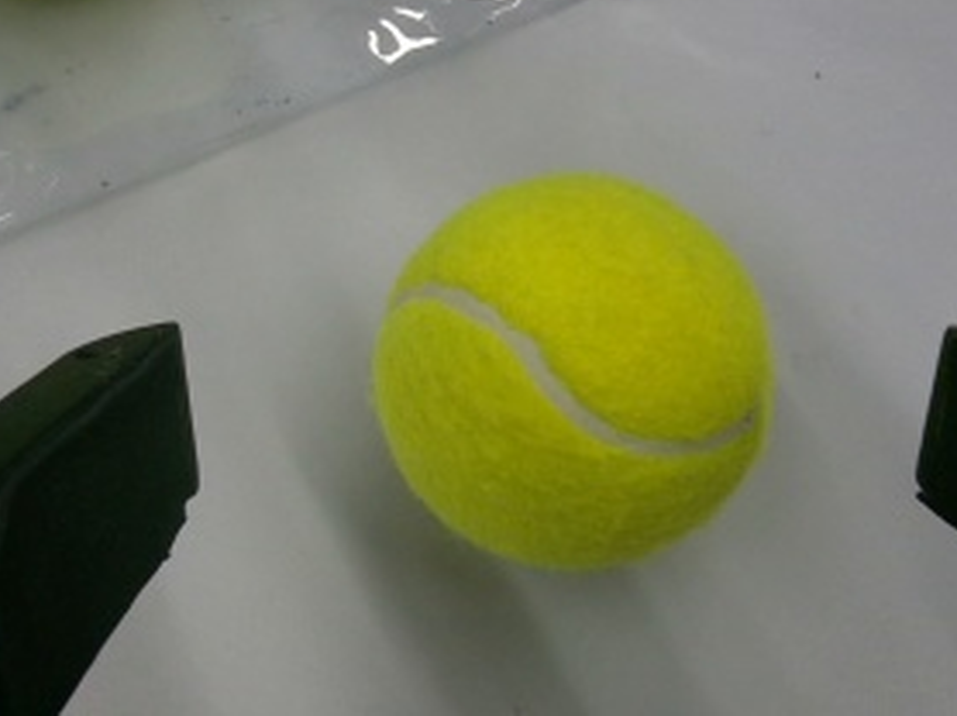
**How wide is the tennis ball at 576,380, so I know how far to open the claw, in centimeters? Tell me briefly.**
5.9 cm, roughly.

